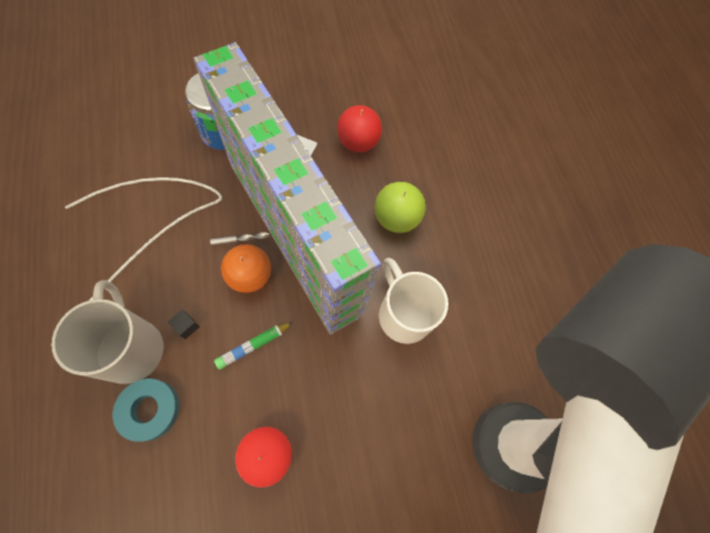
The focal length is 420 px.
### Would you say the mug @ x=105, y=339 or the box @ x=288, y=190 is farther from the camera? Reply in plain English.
The mug, it's more distant.

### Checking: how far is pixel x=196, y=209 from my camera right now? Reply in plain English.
Pixel x=196, y=209 sits about 62.1 centimeters away.

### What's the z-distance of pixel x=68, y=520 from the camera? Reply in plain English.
About 47.9 centimeters.

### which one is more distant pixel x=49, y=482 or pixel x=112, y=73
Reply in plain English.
The more distant is pixel x=112, y=73.

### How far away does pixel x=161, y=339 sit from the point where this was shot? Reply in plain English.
It's roughly 55.1 centimeters from the lens.

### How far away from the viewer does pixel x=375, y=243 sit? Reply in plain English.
Estimated at 62.7 centimeters.

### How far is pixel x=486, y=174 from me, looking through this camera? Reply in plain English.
About 68.4 centimeters.

